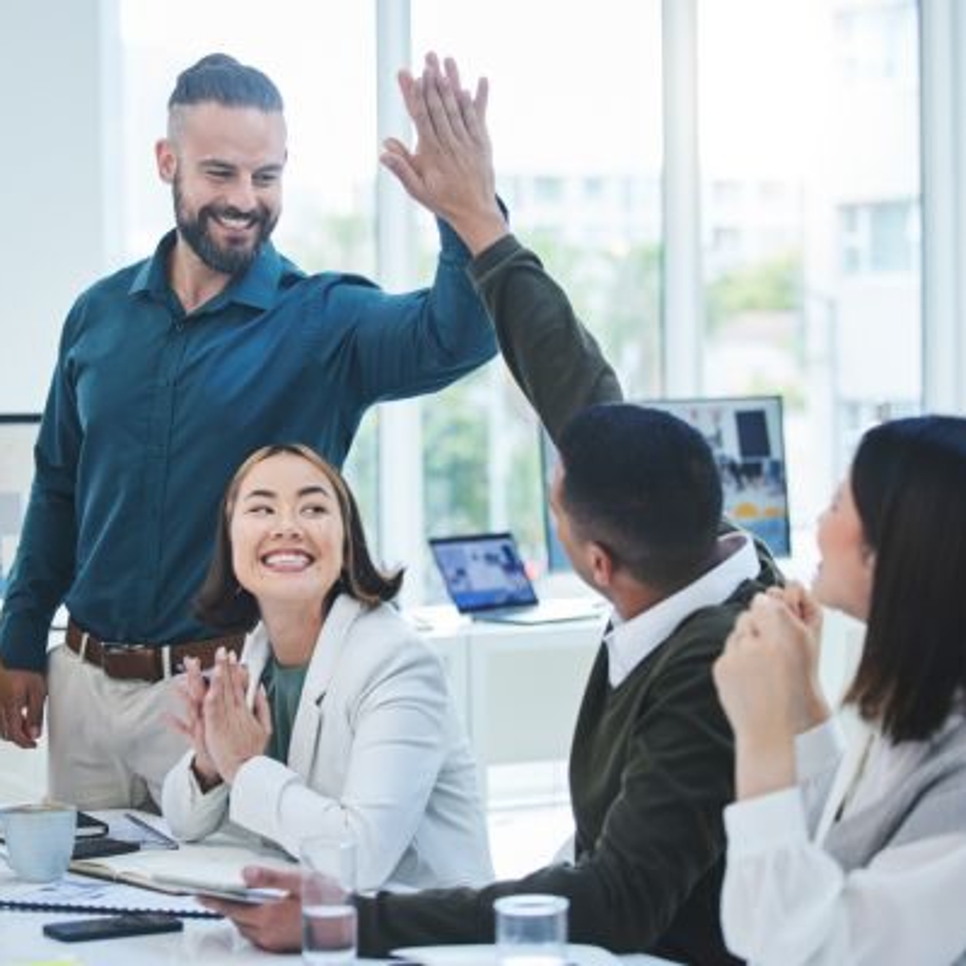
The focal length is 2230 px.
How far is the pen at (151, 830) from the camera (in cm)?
317.4
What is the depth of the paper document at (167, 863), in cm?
285.2
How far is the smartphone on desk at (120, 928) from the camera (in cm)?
251.4
